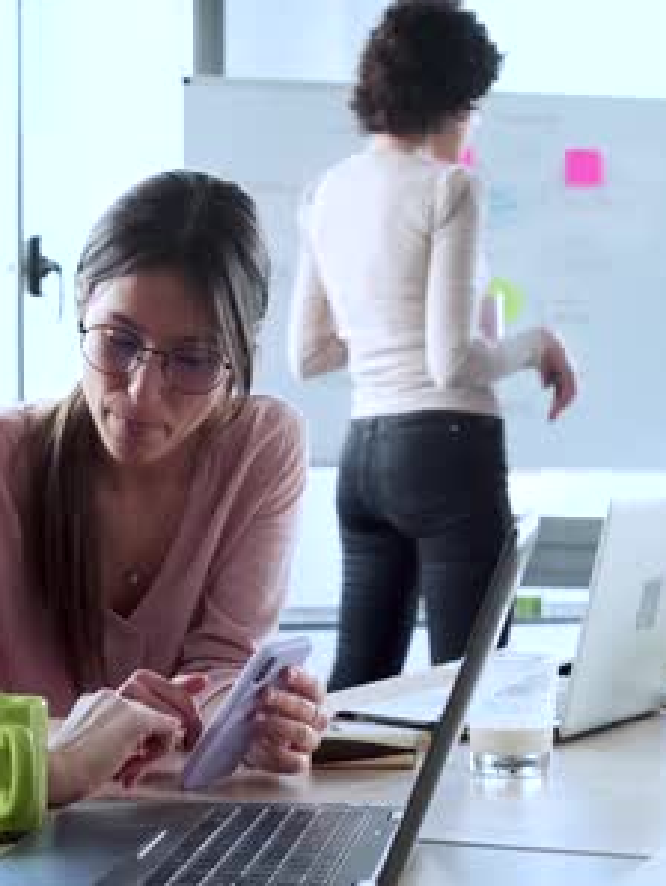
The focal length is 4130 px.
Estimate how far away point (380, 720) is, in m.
3.400
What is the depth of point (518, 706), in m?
3.128
